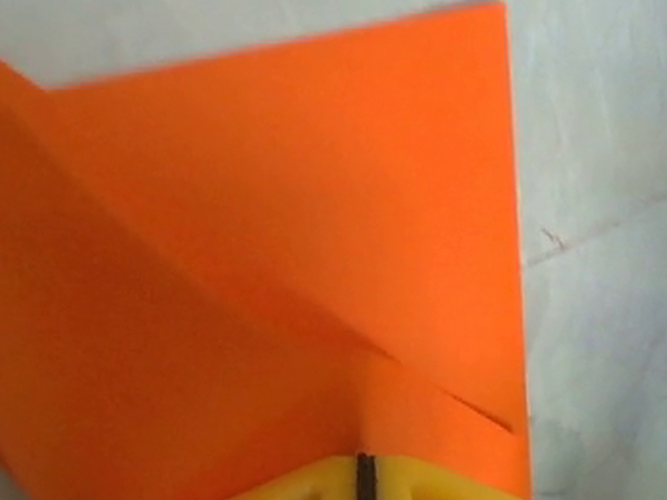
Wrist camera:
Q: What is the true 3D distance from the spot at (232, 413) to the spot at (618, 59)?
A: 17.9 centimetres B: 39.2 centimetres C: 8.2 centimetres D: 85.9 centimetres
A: C
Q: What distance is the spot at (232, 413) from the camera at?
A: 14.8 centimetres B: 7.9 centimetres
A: B
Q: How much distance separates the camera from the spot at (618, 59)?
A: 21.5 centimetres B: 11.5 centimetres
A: B
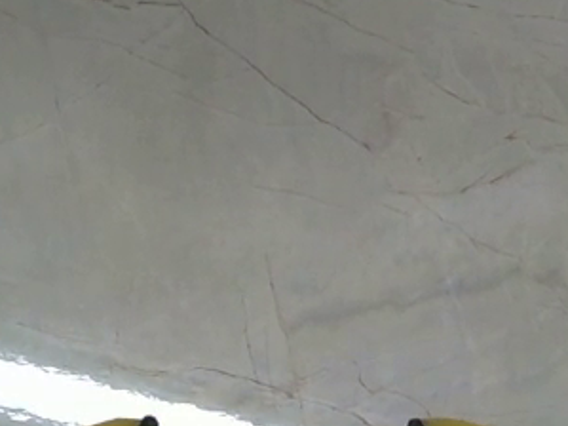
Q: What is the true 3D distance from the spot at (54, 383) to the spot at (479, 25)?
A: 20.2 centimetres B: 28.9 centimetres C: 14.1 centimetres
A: C
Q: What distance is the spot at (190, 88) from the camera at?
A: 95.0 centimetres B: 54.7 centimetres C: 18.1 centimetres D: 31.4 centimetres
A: C
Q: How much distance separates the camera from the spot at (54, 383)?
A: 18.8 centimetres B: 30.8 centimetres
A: A
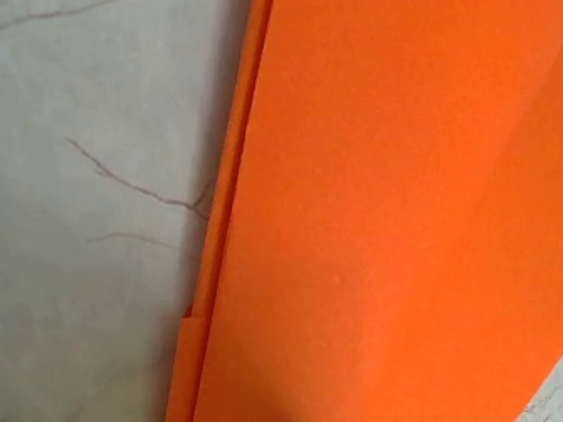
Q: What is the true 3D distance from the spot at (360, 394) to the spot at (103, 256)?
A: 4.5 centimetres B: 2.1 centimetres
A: A
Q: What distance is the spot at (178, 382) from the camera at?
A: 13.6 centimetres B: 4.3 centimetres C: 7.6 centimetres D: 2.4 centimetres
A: C
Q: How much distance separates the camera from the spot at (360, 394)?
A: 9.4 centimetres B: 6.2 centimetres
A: A
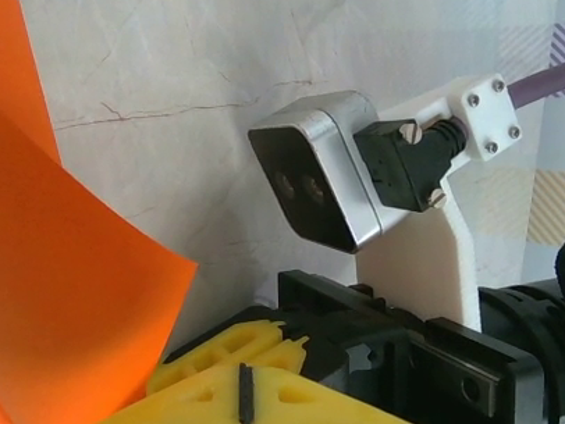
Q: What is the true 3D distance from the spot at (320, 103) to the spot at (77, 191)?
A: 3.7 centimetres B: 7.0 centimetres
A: B
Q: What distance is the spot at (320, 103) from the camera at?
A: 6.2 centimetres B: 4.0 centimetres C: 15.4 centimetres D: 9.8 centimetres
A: C
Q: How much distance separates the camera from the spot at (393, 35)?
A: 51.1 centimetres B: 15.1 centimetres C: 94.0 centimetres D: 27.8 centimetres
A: D
